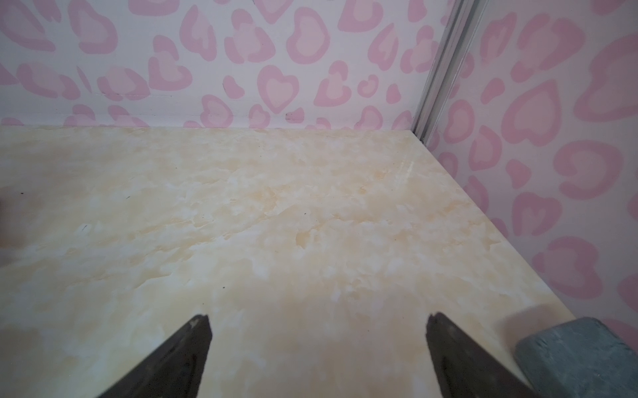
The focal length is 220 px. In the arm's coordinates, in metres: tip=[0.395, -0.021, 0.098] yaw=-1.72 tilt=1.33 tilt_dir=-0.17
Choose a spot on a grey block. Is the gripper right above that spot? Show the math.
Grey block: pixel (580, 355)
Spot straight below the gripper: (310, 386)
Error right in the picture: about 0.180 m
Error up in the picture: about 0.012 m
Picture right, in the arm's axes = (cos(yaw), sin(yaw)) = (cos(-1.72), sin(-1.72)) = (-0.149, -0.989)
Picture up, in the arm's axes = (-sin(yaw), cos(yaw)) = (0.989, -0.149)
Move = error right * picture right + error up * picture up = 0.180 * (-0.149, -0.989) + 0.012 * (0.989, -0.149) = (-0.015, -0.180) m
Goal = tip + move = (0.395, -0.021) + (-0.015, -0.180) = (0.380, -0.201) m
Length of the move = sqrt((-0.015)^2 + (-0.180)^2) = 0.181 m
Lined up (within 0.02 m)? 0.181 >= 0.02, so no
